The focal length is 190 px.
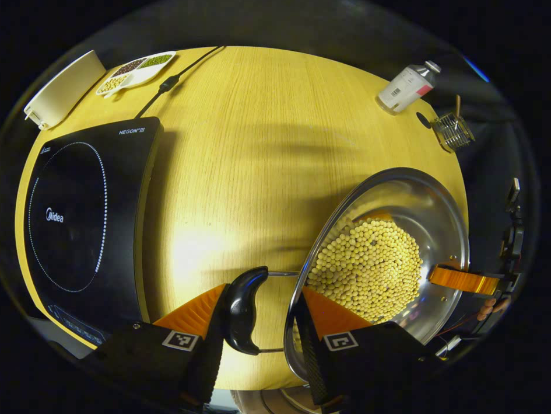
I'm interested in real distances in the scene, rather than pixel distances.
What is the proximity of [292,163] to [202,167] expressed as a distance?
0.332ft

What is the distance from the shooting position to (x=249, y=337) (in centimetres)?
9.8

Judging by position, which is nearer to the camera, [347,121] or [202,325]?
[202,325]

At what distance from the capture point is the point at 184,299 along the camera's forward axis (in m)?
0.160

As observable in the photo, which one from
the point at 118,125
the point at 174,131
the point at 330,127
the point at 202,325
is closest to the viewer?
the point at 202,325

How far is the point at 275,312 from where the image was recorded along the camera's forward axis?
0.593 ft

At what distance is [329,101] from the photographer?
0.802 feet

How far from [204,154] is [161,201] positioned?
76mm

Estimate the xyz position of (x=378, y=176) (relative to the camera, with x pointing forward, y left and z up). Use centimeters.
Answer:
(14.4, -9.1, 3.1)

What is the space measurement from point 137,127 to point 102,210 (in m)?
0.100

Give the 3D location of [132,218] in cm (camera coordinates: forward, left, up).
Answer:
(12.2, 11.9, -1.0)

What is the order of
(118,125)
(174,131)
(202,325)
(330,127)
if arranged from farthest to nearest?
(330,127), (174,131), (118,125), (202,325)

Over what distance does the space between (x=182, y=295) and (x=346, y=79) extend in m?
0.480

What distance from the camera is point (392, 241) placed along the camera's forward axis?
19.8 cm

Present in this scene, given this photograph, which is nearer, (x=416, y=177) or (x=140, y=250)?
(x=140, y=250)

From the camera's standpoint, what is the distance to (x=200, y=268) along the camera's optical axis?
17.1 cm

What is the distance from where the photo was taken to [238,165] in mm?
196

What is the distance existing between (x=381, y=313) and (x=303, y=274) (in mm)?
160

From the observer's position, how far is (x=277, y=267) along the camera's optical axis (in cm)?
18.7

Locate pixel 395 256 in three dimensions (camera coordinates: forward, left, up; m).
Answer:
(0.193, -0.154, -0.069)

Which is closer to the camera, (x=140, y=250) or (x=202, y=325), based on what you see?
(x=202, y=325)

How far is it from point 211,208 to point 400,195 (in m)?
0.214

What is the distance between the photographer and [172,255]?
6.57 inches
